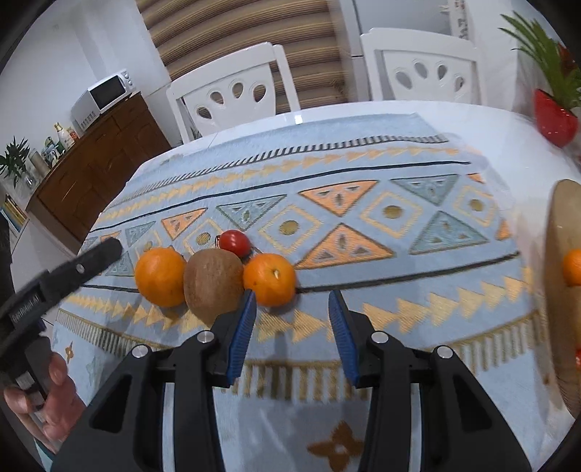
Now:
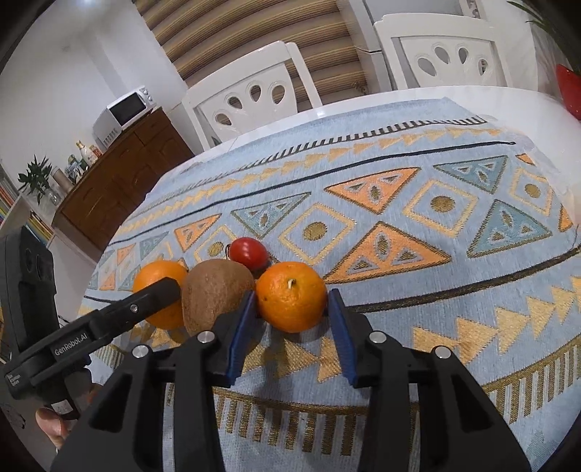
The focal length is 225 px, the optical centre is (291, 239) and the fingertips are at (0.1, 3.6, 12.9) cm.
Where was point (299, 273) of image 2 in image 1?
[278, 259]
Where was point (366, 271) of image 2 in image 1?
[328, 260]
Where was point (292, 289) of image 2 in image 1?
[278, 278]
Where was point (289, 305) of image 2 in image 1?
[272, 288]
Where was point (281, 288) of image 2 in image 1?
[267, 276]
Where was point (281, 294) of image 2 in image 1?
[268, 280]
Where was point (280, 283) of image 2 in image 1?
[266, 271]
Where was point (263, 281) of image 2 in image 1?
[252, 269]
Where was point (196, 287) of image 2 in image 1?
[200, 270]
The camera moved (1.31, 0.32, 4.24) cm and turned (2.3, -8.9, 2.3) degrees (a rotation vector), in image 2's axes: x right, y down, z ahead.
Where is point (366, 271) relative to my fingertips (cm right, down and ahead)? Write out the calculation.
Same point in image 1: (328, 260)
Lens distortion: small
Without the rotation = (328, 260) rotated by (-2.3, 8.9, -2.3) degrees = (366, 268)
Disparity in y = 268 - 271 = -3 px, too small to triangulate
Estimated depth ≈ 13.6 cm
Right of the camera ≈ 4.8 cm
Down from the camera ≈ 2.0 cm
Offset = (right, down, depth) - fingertips = (4.8, 2.0, 13.6) - (0.1, 3.6, 12.9) = (4.7, -1.6, 0.7) cm
Between the fingers? maybe
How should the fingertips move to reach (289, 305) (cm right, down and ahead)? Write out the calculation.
Same point in image 1: (272, 288)
Lens distortion: small
Without the rotation = (272, 288) rotated by (-2.3, 8.9, -2.3) degrees = (309, 298)
Disparity in x = 309 - 289 = 20 px
Pixels from centre = 309 - 291 = 18 px
Depth = (focal length · move right - pixels from centre · move ahead) / disparity = (225 · 1.31 - 18 · 4.24) / 20 = (294.75 - 76.32) / 20 = 218.43 / 20 = 10.9 cm
Right of the camera = (x - centre x) · depth / focal length = (289 - 291) · 10.9 / 225 = -0.1 cm
Down from the camera = (y - centre y) · depth / focal length = (305 - 239) · 10.9 / 225 = 3.2 cm
Offset = (right, down, depth) - fingertips = (-0.1, 3.2, 10.9) - (0.1, 3.6, 12.9) = (-0.2, -0.4, -2.0) cm
Between the fingers? yes
